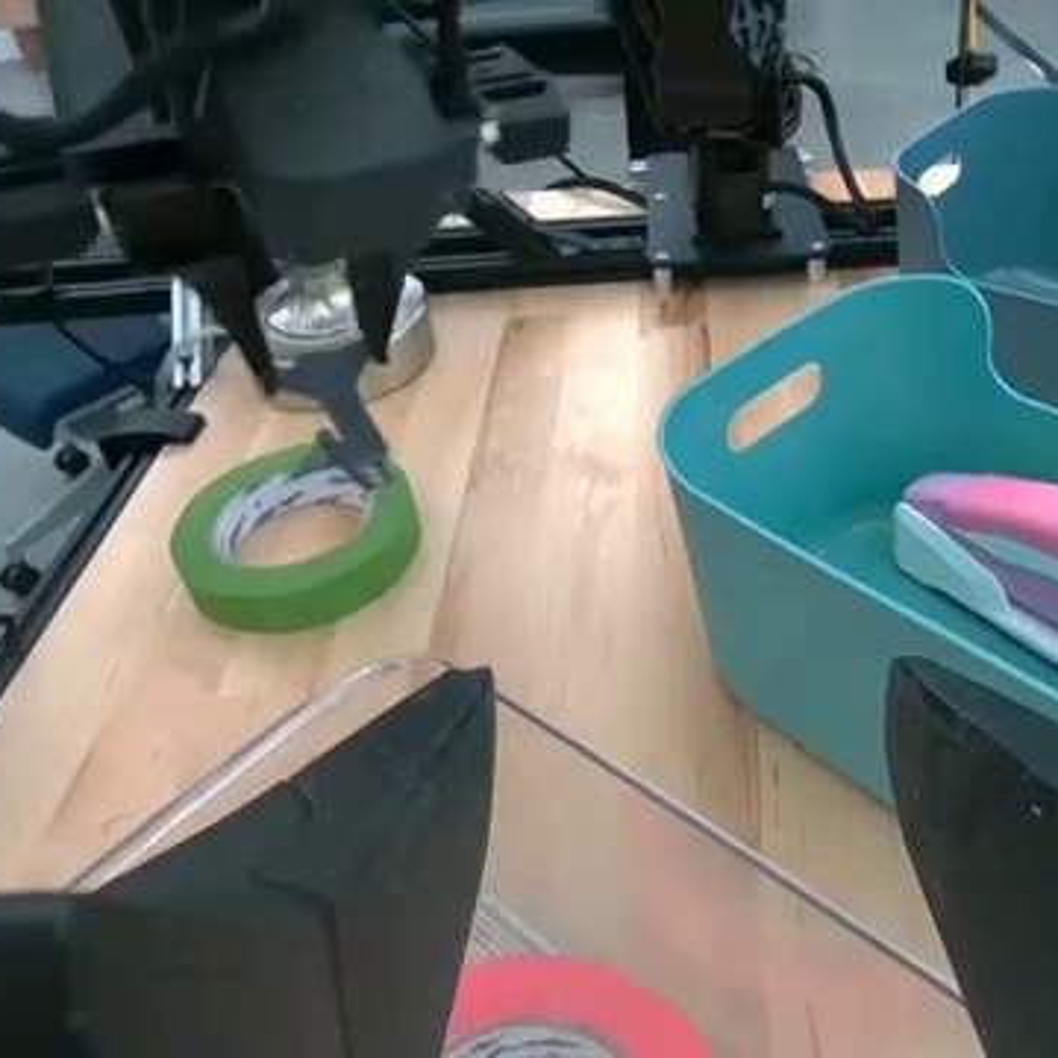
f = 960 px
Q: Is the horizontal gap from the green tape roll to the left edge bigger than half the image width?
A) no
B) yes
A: A
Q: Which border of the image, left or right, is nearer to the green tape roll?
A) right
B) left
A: B
